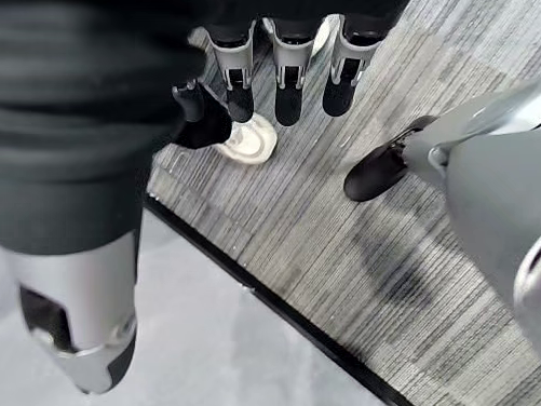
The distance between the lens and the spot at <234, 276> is 67.6 centimeters.
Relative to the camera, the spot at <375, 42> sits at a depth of 13.8 centimeters.
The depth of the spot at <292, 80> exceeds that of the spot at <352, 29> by 4.1 centimeters.
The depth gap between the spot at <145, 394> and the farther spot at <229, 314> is 20.1 centimeters.
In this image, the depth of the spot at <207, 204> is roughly 71.0 centimeters.
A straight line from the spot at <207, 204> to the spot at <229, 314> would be 23.9 centimeters long.
